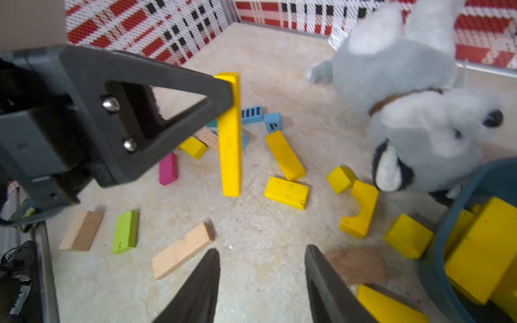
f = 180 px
Does `assert z(the yellow bar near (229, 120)) <= z(the yellow block near (291, 166))` pass, with z the distance along the camera's optical axis?
yes
Adding atmospheric haze in post, where far objects fade toward gray, which of the yellow bar or the yellow block near (291, 166) would fade more toward gray?
the yellow block
Picture a shutter sliding down over the image from the top. Which gets covered first: the yellow brick near (286, 192) or the yellow bar?
the yellow bar
